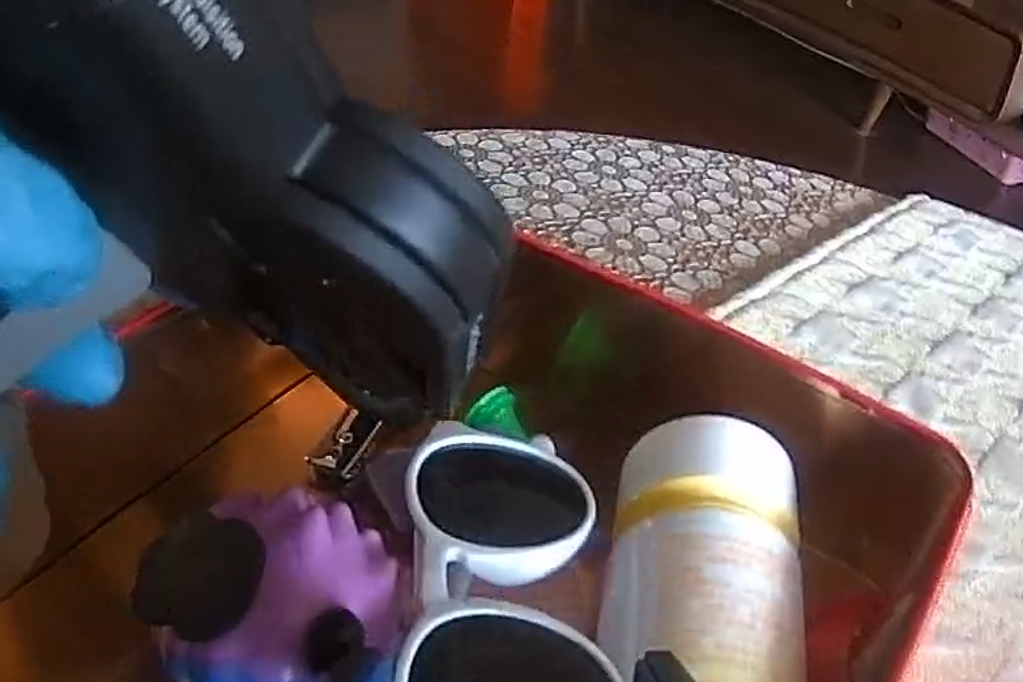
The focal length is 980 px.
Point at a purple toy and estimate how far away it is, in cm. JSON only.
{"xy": [263, 593], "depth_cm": 17.5}
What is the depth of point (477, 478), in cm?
18.9
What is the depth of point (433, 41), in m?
1.860
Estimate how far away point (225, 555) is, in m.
0.181
